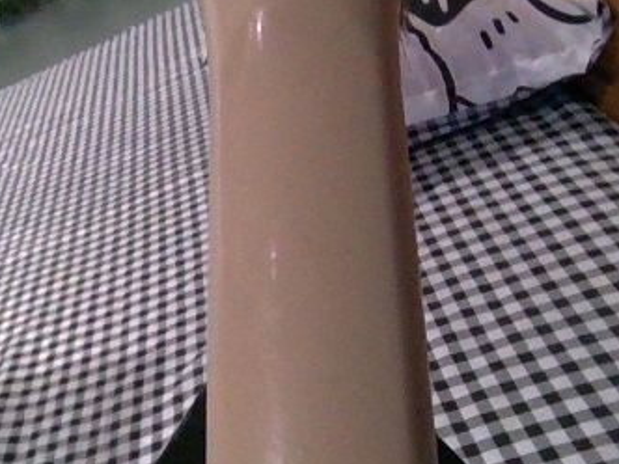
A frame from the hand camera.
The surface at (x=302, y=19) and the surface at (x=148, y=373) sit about 627 millimeters from each other.
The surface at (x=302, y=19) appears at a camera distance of 91 millimeters.
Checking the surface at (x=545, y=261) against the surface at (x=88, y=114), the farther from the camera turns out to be the surface at (x=88, y=114).
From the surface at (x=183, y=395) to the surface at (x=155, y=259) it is 219 millimeters.
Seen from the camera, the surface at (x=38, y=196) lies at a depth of 1046 millimeters.
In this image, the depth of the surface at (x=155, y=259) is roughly 819 millimeters.
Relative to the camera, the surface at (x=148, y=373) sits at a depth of 679 millimeters.
